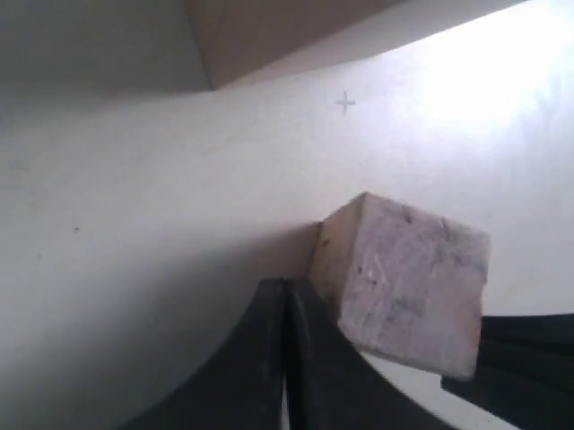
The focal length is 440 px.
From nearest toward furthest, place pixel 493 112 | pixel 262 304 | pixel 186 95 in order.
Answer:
1. pixel 262 304
2. pixel 186 95
3. pixel 493 112

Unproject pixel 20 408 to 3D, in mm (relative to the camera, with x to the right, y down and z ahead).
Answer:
(-60, 48, 101)

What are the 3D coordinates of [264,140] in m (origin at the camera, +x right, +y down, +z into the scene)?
(-0.007, -0.017, 0.140)

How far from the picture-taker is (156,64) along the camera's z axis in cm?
11.9

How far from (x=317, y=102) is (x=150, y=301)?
0.276ft

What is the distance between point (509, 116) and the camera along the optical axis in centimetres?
23.2

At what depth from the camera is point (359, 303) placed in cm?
10.1

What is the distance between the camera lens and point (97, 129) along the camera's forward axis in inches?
4.35

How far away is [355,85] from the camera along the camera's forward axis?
0.540 ft

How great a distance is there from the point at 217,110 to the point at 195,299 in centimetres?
5.5

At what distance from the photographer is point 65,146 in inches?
4.19

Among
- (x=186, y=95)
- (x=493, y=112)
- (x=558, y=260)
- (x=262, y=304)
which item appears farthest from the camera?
(x=558, y=260)

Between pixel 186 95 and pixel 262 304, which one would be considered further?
pixel 186 95

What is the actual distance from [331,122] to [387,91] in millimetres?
34

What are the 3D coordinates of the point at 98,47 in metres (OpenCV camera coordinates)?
(-0.046, -0.037, 0.111)

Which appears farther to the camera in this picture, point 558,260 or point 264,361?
point 558,260

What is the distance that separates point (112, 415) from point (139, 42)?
0.315ft

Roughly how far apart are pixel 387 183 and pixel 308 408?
122mm

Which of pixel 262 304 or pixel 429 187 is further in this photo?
pixel 429 187

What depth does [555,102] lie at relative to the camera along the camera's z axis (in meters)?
0.26

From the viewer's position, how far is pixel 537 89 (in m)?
0.25

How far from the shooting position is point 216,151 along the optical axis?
0.13 metres
